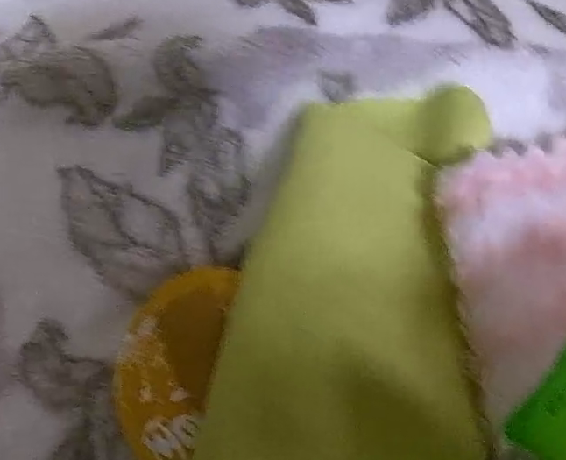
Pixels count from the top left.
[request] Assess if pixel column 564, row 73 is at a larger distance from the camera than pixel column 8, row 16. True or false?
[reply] false
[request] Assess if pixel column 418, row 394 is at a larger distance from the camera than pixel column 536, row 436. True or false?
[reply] true
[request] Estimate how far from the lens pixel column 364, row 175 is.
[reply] around 0.131 m
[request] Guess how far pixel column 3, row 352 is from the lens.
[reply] around 0.127 m
